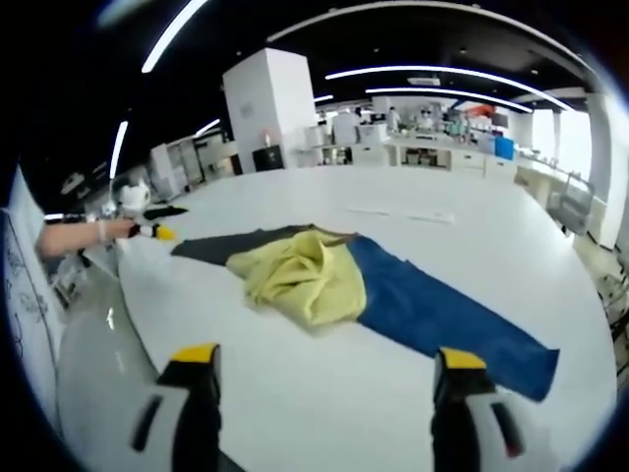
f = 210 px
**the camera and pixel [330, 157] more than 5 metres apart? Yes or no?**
no

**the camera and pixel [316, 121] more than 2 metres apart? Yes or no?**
yes

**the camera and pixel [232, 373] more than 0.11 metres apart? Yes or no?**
yes

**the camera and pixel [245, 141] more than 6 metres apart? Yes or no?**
no

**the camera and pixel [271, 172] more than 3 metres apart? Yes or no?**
no

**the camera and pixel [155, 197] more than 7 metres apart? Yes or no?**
no

